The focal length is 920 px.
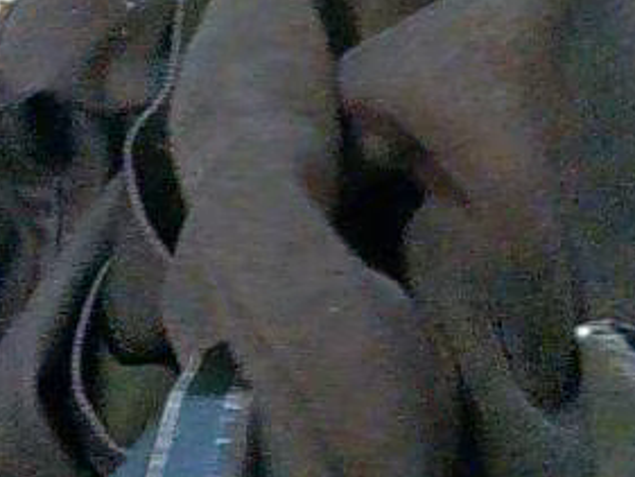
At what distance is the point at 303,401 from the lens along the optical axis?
0.093m

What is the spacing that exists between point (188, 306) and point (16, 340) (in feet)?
0.211

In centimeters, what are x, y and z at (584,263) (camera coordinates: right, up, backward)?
(3.3, -0.3, -11.4)

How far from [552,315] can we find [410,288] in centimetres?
1.9

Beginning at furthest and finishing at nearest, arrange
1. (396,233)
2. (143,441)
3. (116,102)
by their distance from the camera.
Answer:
(116,102), (396,233), (143,441)

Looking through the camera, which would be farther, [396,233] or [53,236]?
[53,236]

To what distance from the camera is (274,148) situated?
110mm

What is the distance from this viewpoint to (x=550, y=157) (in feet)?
0.372

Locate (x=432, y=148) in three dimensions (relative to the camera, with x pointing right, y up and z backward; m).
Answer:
(0.014, 0.011, -0.111)

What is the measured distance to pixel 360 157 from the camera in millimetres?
119

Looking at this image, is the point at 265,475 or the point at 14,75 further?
the point at 14,75

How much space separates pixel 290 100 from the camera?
0.116 metres

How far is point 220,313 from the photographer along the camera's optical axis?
0.330ft

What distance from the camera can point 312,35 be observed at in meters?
0.122

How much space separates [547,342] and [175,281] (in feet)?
0.148

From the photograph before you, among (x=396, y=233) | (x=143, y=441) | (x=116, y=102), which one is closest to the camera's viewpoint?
(x=143, y=441)

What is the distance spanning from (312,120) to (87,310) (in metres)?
0.059

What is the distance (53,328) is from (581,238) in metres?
0.088

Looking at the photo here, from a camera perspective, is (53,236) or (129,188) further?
(53,236)

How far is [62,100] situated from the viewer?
18.8 cm

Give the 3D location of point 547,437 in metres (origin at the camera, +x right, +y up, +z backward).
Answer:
(0.025, -0.022, -0.101)

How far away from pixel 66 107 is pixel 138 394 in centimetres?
7.2

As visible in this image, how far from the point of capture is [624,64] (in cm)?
11.5
